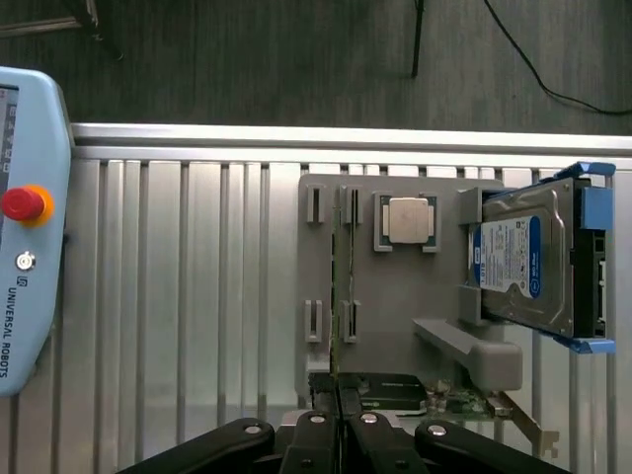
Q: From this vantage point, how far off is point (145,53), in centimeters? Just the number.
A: 121.5
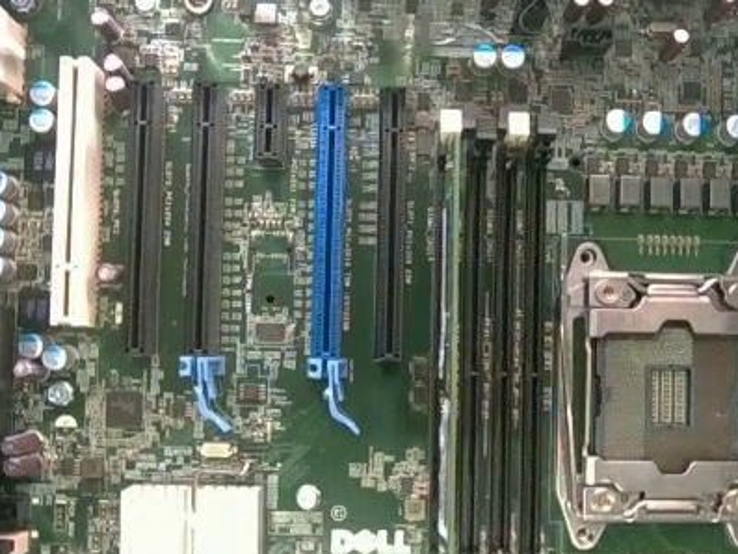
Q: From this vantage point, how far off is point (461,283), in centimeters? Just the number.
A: 24.6
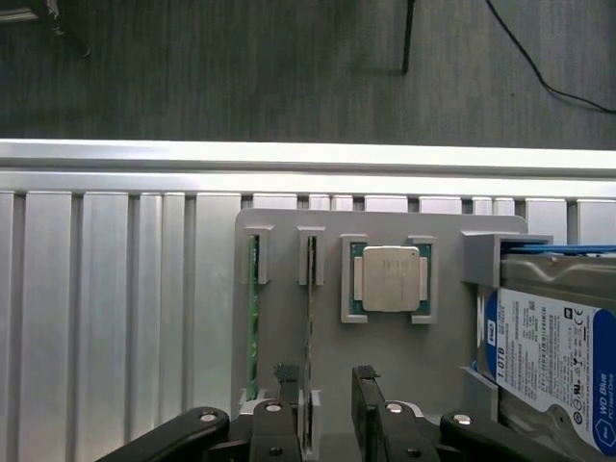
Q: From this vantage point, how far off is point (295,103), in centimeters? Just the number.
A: 112.1
